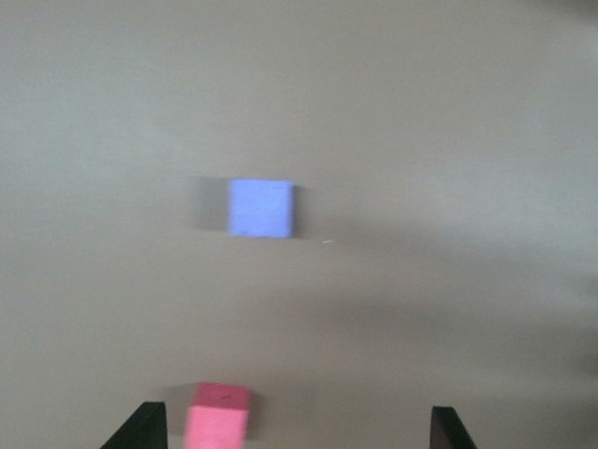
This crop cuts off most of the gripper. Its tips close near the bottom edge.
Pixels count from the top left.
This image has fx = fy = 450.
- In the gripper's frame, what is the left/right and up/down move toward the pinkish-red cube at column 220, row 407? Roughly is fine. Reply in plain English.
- The in-plane displacement from the gripper axis to the pinkish-red cube at column 220, row 407 amounts to 11 centimetres to the left and 13 centimetres down.
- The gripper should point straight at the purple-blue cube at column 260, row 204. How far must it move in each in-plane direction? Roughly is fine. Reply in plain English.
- To point right at the purple-blue cube at column 260, row 204, I need to shift 6 centimetres to the left and 10 centimetres up.
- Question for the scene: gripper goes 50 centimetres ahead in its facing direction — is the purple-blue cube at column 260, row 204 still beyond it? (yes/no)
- No.
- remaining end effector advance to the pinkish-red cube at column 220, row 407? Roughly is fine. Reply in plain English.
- To be level with the pinkish-red cube at column 220, row 407, the gripper must still advance 32 centimetres.
